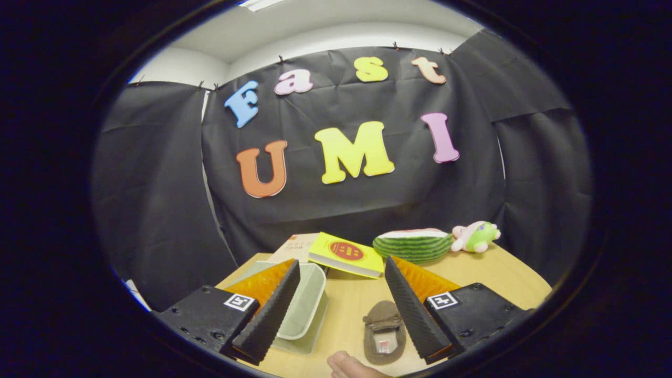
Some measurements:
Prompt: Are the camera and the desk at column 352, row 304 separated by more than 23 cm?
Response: Yes.

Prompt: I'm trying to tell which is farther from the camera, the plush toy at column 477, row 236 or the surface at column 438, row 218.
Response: The surface at column 438, row 218.

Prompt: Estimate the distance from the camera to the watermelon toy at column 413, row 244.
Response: 48.8 cm.

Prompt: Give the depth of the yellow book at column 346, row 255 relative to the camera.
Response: 53.6 cm.

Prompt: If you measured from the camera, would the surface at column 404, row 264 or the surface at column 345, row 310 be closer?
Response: The surface at column 404, row 264.

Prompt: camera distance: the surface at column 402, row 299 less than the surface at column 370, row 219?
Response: Yes.

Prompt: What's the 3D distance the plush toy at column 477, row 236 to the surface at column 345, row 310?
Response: 49.6 cm.

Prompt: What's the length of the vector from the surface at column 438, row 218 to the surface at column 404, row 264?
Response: 77.3 cm.

